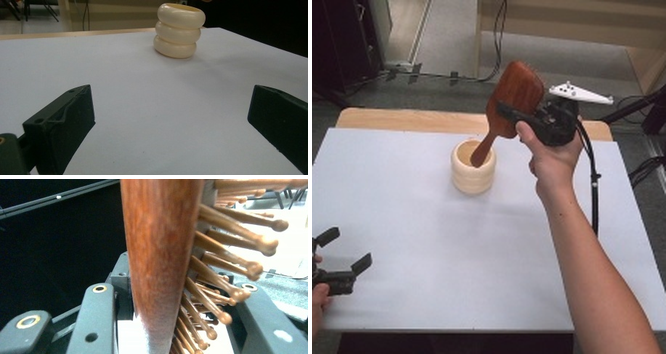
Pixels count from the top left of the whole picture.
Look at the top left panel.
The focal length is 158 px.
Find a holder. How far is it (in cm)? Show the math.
Pixel: (179, 31)
Opposite edges: (156, 27), (199, 35)
Apparent size = √((199 − 156)² + (35 − 27)²) = 44 px
Real size ≈ 9.5 cm
Distance from the camera = focal length × real size ÷ apparent size = 158 × 9.5 ÷ 44 = 34.1 cm
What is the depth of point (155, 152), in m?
0.159
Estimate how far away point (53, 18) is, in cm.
272.7
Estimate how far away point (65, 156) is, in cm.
6.5
